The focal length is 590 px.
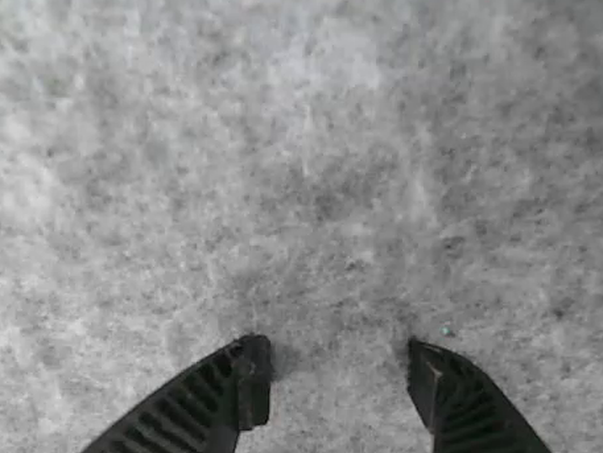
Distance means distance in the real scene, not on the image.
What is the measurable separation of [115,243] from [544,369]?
0.284 feet

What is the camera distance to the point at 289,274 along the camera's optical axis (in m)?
0.11

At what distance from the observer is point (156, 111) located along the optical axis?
0.10m

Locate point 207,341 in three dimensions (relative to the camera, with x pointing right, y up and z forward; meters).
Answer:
(-0.019, -0.023, 0.117)

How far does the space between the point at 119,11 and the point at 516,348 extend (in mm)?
93

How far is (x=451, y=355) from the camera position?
11.1 centimetres

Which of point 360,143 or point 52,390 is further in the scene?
point 52,390

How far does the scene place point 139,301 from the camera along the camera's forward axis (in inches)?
4.52

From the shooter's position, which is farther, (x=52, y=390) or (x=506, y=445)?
(x=52, y=390)

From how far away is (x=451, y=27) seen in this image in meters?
0.10

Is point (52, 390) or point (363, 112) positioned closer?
point (363, 112)

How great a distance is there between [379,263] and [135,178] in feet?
0.15

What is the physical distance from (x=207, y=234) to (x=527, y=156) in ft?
0.19

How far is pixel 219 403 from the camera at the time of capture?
9.8cm

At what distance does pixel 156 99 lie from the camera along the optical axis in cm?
10.1

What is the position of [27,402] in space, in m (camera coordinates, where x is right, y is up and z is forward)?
(-0.057, -0.037, 0.125)

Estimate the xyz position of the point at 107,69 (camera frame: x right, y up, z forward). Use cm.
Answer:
(-3.2, 2.5, 10.0)

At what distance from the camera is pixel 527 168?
102 millimetres

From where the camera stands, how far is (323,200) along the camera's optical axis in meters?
0.11

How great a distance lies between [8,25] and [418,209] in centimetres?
7.4
